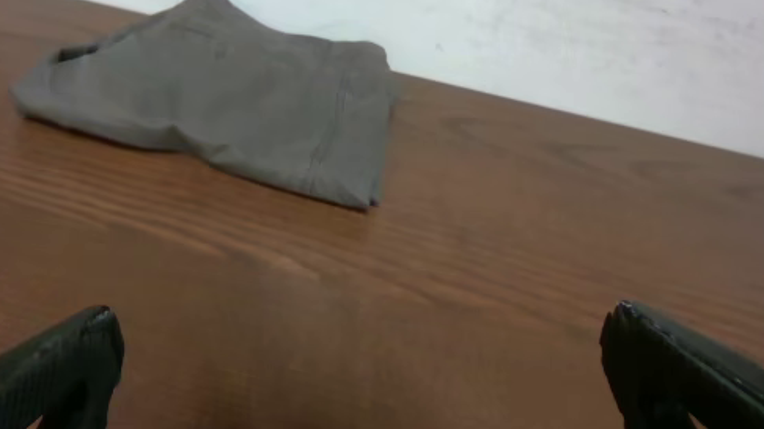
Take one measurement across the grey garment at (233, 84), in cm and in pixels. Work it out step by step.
True size: about 27.2 cm
Opposite edges: (90, 44), (387, 127)
Size in pixels = sqrt((387 - 90)^2 + (127 - 44)^2) = 308 px
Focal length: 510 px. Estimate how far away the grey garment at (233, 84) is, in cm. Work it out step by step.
Distance = focal length * true size / size in pixels = 510 * 27.2 / 308 = 45.0 cm
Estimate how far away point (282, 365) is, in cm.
26.5
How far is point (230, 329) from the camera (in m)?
0.28
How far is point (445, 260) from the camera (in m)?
0.35
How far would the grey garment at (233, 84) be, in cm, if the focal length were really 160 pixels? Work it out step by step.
Distance = focal length * true size / size in pixels = 160 * 27.2 / 308 = 14.1 cm
